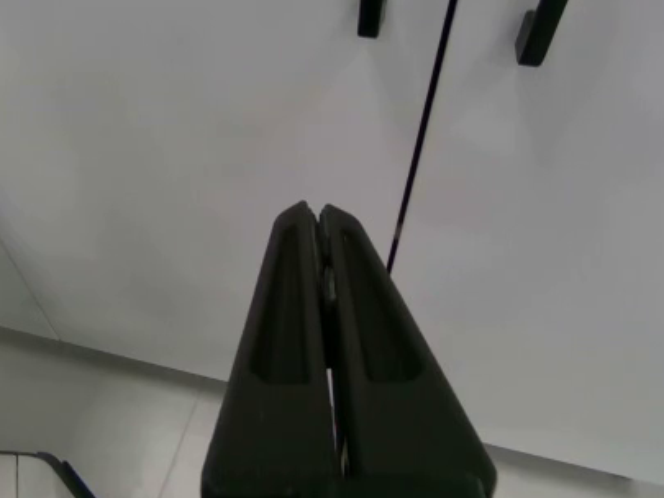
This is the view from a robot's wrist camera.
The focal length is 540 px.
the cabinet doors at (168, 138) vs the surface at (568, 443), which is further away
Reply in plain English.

Between the cabinet doors at (168, 138) and the surface at (568, 443), the more distant from the lens is the surface at (568, 443).

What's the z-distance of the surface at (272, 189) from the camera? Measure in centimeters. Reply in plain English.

Along the camera's viewing axis, the surface at (272, 189) is 39.9 centimeters out.

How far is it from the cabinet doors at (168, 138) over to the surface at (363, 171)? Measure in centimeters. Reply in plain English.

From the cabinet doors at (168, 138) to the surface at (363, 171) it is 14.4 centimeters.

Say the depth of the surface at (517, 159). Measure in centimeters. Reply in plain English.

Looking through the camera, the surface at (517, 159) is about 34.3 centimeters away.

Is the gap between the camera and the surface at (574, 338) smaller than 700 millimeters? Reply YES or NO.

YES

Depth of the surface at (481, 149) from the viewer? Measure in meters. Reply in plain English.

Looking through the camera, the surface at (481, 149) is about 0.342 meters away.

